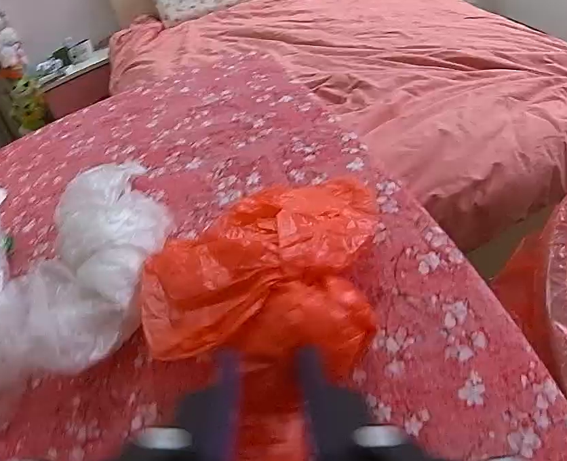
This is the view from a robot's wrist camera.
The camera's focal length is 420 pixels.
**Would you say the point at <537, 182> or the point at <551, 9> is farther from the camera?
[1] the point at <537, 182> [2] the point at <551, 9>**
[2]

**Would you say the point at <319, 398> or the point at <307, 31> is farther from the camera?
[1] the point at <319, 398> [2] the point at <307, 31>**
[2]

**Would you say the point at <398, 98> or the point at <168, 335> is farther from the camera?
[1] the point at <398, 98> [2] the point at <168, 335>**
[1]

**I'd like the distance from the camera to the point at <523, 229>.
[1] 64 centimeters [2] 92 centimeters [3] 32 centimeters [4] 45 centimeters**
[1]

